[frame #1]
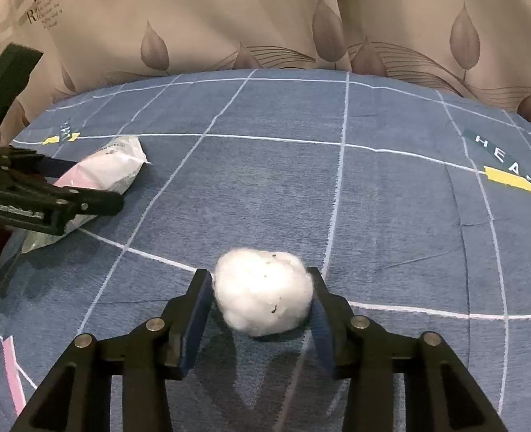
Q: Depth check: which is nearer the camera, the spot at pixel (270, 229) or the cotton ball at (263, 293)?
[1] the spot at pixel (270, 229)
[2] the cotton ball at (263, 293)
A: [2] the cotton ball at (263, 293)
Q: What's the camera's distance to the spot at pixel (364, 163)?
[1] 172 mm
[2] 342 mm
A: [1] 172 mm
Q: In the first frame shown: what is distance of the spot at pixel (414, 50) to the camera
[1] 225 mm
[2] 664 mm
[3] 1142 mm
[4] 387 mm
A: [1] 225 mm
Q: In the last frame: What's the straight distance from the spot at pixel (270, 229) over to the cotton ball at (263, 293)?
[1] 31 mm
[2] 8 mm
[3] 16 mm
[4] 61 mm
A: [4] 61 mm
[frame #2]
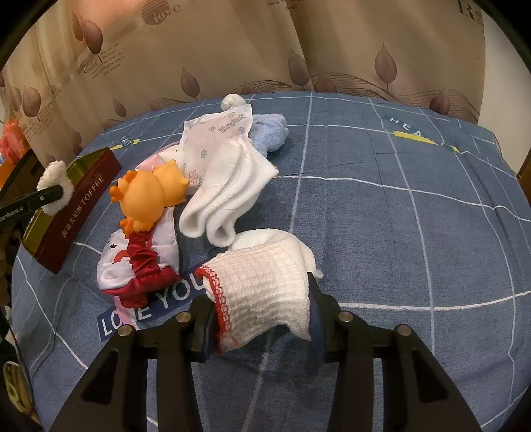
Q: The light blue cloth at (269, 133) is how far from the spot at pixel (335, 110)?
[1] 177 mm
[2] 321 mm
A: [1] 177 mm
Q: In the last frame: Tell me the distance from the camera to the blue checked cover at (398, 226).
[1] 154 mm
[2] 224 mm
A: [1] 154 mm
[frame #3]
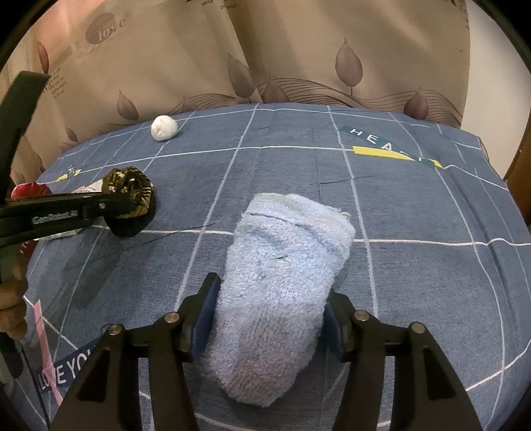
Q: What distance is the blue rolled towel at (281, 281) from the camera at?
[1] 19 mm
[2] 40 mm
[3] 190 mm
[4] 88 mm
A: [4] 88 mm
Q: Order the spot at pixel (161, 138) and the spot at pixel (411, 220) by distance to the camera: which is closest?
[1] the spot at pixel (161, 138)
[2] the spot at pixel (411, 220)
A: [2] the spot at pixel (411, 220)
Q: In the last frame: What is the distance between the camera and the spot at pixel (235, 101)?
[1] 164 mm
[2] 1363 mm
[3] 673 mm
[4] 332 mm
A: [4] 332 mm
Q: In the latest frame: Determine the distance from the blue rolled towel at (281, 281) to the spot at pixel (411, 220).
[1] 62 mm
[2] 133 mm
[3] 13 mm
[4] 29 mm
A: [2] 133 mm
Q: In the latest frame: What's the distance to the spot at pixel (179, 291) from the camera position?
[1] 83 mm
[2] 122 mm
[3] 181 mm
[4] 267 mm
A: [2] 122 mm
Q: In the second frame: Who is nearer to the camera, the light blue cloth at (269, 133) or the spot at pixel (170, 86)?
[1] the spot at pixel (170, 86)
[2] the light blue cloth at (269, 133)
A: [2] the light blue cloth at (269, 133)
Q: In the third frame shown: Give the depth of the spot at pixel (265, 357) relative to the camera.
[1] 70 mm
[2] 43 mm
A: [1] 70 mm
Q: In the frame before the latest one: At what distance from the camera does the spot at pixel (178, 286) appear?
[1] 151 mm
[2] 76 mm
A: [1] 151 mm
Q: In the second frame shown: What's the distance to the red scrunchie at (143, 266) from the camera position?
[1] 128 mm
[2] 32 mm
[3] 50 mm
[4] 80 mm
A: [1] 128 mm
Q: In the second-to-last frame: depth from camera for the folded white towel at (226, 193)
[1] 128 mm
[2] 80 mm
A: [1] 128 mm
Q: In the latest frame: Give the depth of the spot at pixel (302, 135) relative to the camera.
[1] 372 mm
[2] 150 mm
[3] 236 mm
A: [3] 236 mm
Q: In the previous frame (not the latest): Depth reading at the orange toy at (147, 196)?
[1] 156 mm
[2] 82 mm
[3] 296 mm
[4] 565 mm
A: [1] 156 mm
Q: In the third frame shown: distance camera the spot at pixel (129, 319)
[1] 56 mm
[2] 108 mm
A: [2] 108 mm
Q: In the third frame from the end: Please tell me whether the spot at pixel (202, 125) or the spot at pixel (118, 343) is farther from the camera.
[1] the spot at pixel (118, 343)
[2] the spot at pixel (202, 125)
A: [2] the spot at pixel (202, 125)
